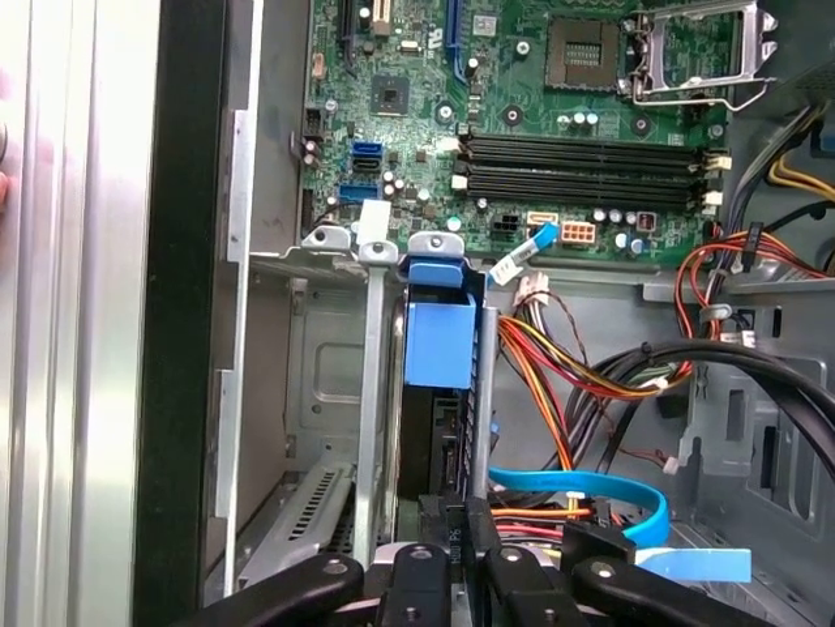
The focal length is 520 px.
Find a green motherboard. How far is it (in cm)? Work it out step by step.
Position in the image: (529, 68)
Opposite edges: (305, 121), (723, 136)
Size in pixels = sqrt((723 - 305)^2 + (136 - 121)^2) = 418 px
Physical size ≈ 24.1 cm
Distance from the camera = focal length * physical size / size in pixels = 520 * 24.1 / 418 = 30.0 cm
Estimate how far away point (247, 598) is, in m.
0.091
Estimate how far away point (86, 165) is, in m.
0.318
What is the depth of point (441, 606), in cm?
8.8
